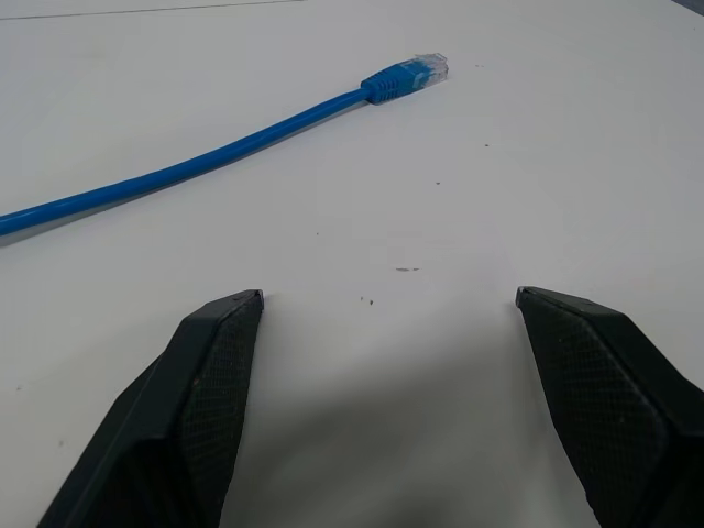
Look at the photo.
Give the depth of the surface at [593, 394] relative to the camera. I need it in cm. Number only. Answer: 7.1
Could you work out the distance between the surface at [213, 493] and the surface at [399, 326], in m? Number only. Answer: 0.054
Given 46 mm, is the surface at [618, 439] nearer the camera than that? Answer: no
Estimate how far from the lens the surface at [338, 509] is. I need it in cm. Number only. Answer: 7.9
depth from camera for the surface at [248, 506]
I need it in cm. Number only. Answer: 7.8
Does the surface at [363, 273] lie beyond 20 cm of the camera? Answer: no
